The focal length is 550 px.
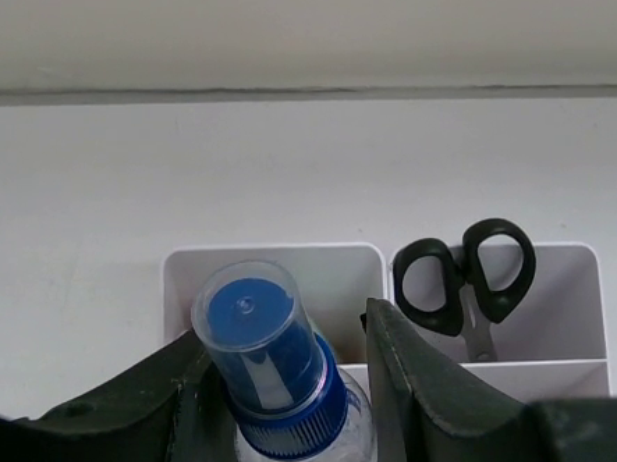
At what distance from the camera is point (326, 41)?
484 mm

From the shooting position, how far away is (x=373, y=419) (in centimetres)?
12.3

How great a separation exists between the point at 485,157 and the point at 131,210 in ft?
0.939

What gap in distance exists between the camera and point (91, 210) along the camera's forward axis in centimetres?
41.2

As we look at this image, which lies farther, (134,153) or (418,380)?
(134,153)

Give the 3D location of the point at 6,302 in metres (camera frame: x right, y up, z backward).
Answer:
(-0.200, -0.048, -0.366)

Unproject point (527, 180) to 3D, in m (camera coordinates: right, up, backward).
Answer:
(0.179, 0.042, -0.439)

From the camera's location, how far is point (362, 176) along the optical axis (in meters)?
0.437

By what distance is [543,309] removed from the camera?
0.261m

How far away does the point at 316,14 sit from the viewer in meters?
0.462

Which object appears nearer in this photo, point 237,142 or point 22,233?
point 22,233

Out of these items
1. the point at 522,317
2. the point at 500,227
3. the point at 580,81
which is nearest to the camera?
the point at 500,227

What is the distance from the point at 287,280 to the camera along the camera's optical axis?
0.094 meters

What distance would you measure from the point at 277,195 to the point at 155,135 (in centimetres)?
12.0

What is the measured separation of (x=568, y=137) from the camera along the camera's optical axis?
47.0cm

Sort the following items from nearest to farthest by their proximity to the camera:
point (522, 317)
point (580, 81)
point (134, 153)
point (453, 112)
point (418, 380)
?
point (418, 380), point (522, 317), point (134, 153), point (453, 112), point (580, 81)

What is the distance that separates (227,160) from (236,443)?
35.0 cm

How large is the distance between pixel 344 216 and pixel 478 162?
128mm

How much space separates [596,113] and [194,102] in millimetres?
365

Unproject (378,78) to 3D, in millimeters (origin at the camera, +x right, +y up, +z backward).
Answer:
(66, 145, -520)

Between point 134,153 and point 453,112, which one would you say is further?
point 453,112

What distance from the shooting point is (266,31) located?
473 millimetres

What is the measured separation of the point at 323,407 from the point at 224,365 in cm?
2.4
